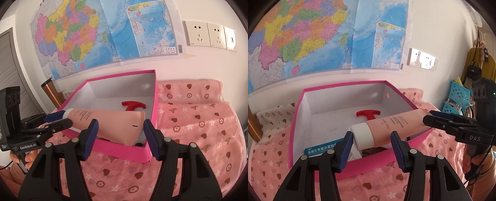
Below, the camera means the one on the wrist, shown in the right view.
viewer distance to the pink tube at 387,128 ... 5 in
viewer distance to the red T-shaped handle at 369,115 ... 12 in
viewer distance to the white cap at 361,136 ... 5 in
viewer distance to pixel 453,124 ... 4 in
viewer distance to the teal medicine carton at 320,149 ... 7 in
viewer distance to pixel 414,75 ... 17 in
